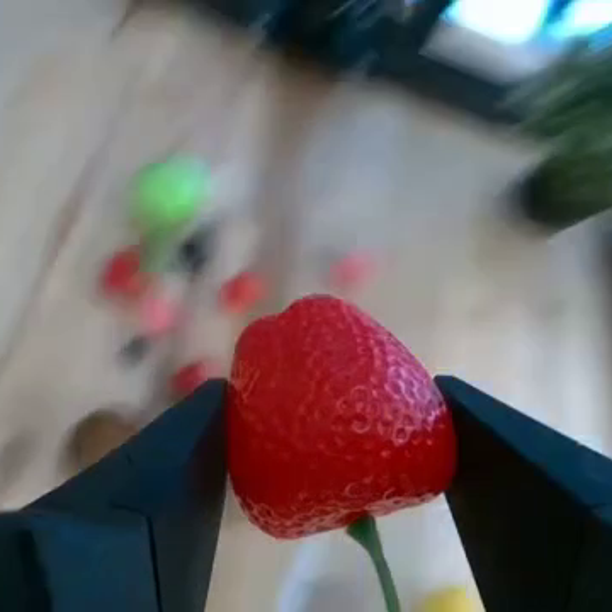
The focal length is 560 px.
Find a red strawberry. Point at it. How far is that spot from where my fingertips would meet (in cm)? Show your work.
Where the fingertips would meet: pixel (339, 400), depth ≈ 10.9 cm
Red strawberry: pixel (330, 417), depth ≈ 8.7 cm
Ahead = object depth - fingertip depth = 8.7 - 10.9 = -2.2 cm
Right of the fingertips ≈ -0.3 cm
Down from the fingertips ≈ -0.1 cm
Distance = √(ahead² + right² + down²) = √((-2.2)² + (-0.3)² + (-0.1)²) = 2.2 cm
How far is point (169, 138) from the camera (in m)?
0.477
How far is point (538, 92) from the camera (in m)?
0.450
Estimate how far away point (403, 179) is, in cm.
53.9
